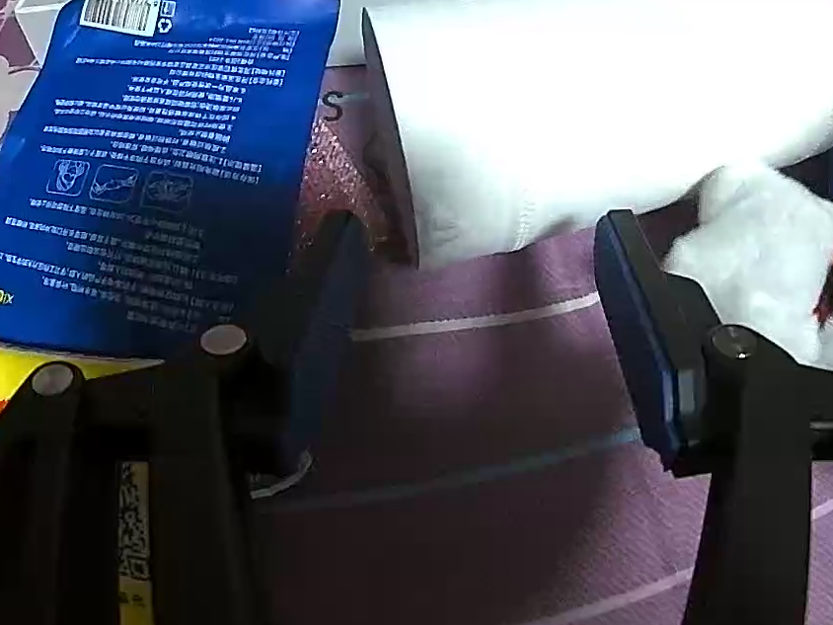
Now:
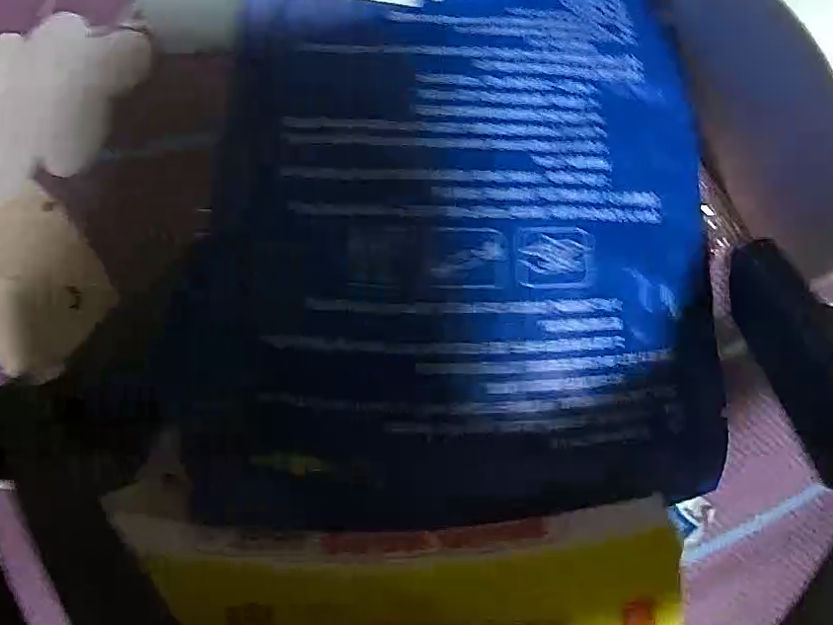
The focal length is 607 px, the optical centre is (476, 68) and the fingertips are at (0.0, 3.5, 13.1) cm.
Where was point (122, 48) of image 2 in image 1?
[25, 80]
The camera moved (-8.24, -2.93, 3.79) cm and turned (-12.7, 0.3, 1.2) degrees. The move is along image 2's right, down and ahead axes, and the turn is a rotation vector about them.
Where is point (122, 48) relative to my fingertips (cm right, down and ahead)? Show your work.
In image 1: (25, 80)
Lens distortion: too large to triangulate
Estimated depth ≈ 15.8 cm
Right of the camera ≈ -10.5 cm
Down from the camera ≈ -0.6 cm
Offset = (right, down, depth) - fingertips = (-10.5, -0.6, 15.8) - (0.0, 3.5, 13.1) = (-10.5, -4.1, 2.7) cm
Is that point where the fingertips would close? no
